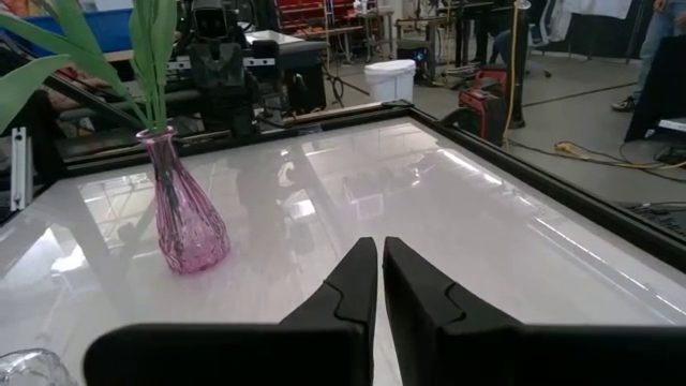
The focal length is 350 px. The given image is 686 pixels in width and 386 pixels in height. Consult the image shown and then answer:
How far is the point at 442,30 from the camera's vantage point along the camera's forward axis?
400.7cm

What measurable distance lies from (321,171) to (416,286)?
0.508m

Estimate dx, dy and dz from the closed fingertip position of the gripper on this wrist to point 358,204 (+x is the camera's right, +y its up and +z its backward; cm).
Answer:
(0.4, 0.6, -35.5)

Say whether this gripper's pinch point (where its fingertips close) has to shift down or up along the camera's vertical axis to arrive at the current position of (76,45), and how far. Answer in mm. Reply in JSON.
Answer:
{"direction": "up", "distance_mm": 135}

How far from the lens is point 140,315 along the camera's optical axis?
31.9 centimetres

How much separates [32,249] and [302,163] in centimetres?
38.8

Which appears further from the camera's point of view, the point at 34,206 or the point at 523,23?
the point at 523,23

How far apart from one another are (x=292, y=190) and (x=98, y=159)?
1.550 ft

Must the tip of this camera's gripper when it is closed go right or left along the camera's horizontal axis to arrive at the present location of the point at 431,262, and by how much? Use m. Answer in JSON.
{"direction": "right", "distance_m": 0.073}

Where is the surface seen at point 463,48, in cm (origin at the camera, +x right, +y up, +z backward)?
(130.5, 163.9, -388.2)

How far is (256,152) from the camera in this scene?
2.220 feet

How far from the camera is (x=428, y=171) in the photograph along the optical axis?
0.533 metres

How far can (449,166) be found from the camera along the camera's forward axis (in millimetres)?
537

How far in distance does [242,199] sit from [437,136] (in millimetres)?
375

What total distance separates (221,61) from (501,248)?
1.449 feet

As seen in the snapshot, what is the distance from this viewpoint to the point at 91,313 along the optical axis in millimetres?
327

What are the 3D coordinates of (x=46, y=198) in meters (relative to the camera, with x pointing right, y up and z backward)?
(-0.511, -0.007, -0.583)

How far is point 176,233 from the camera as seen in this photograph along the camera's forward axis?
0.357 m

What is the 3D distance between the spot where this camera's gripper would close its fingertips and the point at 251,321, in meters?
0.232

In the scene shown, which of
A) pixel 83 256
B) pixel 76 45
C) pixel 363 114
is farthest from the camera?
pixel 363 114

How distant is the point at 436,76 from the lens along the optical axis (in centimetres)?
403.8

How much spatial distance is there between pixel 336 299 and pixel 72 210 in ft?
2.061

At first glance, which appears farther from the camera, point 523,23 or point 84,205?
point 523,23

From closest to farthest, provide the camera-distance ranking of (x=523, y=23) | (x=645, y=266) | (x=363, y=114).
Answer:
(x=645, y=266) < (x=363, y=114) < (x=523, y=23)

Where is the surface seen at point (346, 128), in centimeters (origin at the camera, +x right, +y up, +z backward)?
(-0.1, 14.5, -76.1)

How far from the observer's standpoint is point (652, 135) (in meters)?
2.554

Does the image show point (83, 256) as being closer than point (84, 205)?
Yes
